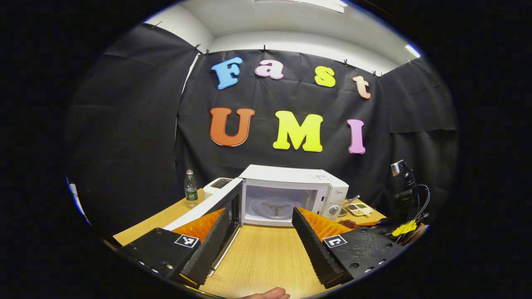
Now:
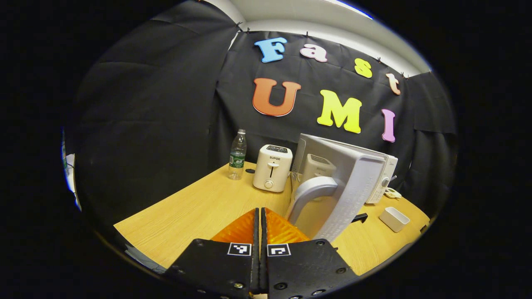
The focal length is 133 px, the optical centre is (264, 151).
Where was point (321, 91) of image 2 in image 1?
[277, 113]
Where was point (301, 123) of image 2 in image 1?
[258, 149]
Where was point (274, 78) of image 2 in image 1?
[229, 106]
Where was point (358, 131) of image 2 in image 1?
[319, 149]
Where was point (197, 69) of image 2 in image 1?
[157, 106]
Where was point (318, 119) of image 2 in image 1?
[274, 144]
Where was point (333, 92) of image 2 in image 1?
[289, 112]
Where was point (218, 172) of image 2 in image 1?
[180, 202]
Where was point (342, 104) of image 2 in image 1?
[300, 124]
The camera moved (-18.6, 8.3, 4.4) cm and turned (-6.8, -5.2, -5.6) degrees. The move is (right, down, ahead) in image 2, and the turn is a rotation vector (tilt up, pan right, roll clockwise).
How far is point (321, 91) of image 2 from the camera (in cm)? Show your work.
In image 1: (277, 113)
Lens distortion: too large to triangulate
Depth by eye ≈ 71.6 cm
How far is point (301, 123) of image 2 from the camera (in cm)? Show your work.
In image 1: (258, 149)
Lens distortion: too large to triangulate
Depth by eye ≈ 75.4 cm
